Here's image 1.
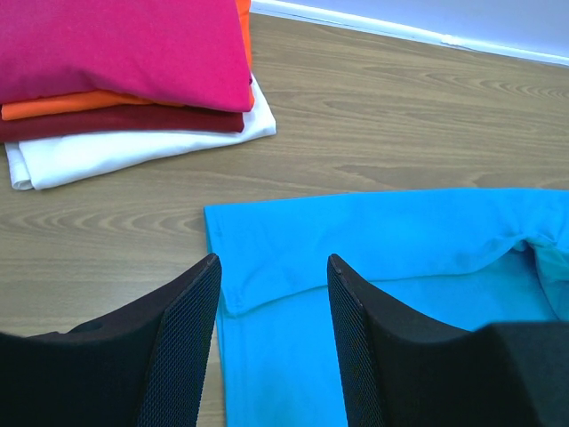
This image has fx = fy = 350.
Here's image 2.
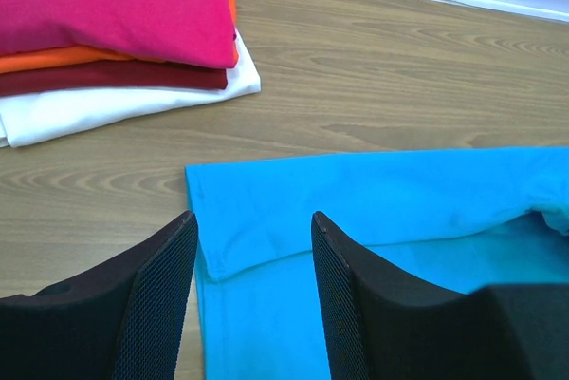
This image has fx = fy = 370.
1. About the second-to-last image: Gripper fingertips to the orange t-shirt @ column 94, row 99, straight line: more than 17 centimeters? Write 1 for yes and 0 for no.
1
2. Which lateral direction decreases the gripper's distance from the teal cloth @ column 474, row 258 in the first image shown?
right
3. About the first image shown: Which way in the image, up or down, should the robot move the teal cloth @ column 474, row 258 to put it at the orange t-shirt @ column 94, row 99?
up
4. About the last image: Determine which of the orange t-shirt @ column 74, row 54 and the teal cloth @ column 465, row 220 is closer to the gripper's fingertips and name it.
orange t-shirt
